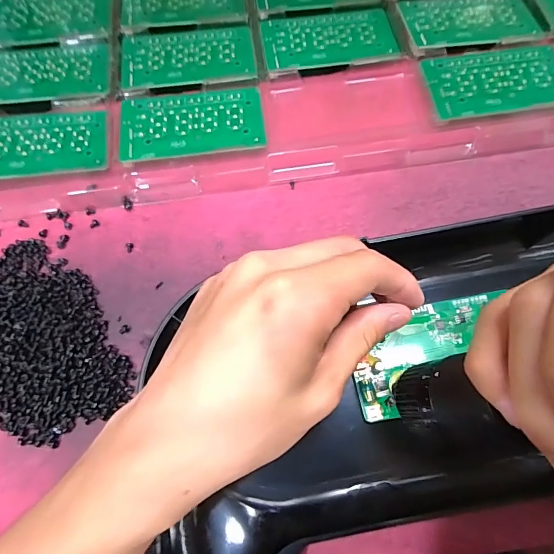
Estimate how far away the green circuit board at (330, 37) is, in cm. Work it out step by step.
Opposite edges: (262, 47), (393, 32)
Real size ≈ 10.7 cm
Size in the image = √((393 - 262)² + (47 - 32)²) = 132 px
Focal length ≈ 400 px
Depth = focal length · real size / size in the image = 400 · 10.7 / 132 = 32.4 cm
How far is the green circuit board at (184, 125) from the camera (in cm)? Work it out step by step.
Opposite edges: (120, 132), (263, 117)
Real size ≈ 10.8 cm
Size in the image = √((263 - 120)² + (132 - 117)²) = 144 px
Depth = focal length · real size / size in the image = 400 · 10.8 / 144 = 30.0 cm
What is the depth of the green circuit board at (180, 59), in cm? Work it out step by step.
Opposite edges: (121, 65), (253, 51)
Real size ≈ 10.8 cm
Size in the image = √((253 - 121)² + (65 - 51)²) = 133 px
Depth = focal length · real size / size in the image = 400 · 10.8 / 133 = 32.5 cm
